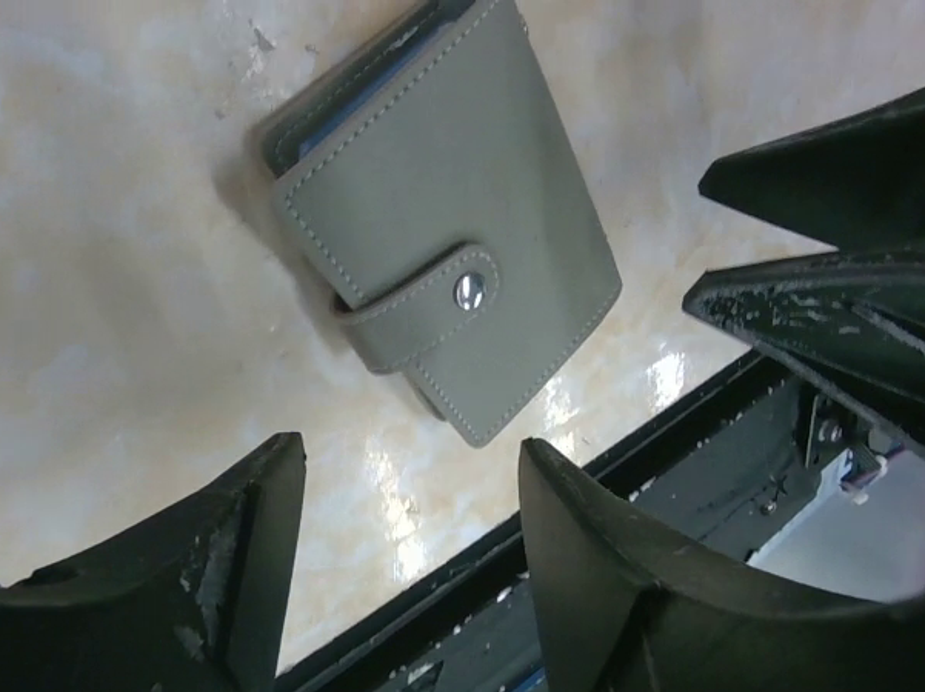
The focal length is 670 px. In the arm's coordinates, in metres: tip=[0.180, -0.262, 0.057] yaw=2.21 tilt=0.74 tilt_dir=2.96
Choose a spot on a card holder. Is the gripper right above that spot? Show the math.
Card holder: at (434, 203)
Going straight down, the gripper lands at: (318, 389)
Gap right in the picture ≈ 0.023 m
Gap up in the picture ≈ 0.051 m
Picture right, in the arm's axes = (cos(yaw), sin(yaw)) = (cos(2.21), sin(2.21)) = (-0.597, 0.803)
Picture up, in the arm's axes = (-sin(yaw), cos(yaw)) = (-0.803, -0.597)
Move = gap right × picture right + gap up × picture up = 0.023 × (-0.597, 0.803) + 0.051 × (-0.803, -0.597) = (-0.055, -0.012) m
New position = tip + move = (0.180, -0.262) + (-0.055, -0.012) = (0.125, -0.274) m
Length of the move = √((-0.055)² + (-0.012)²) = 0.056 m
Lined up (within 0.02 m)? 0.056 ≥ 0.02, so no
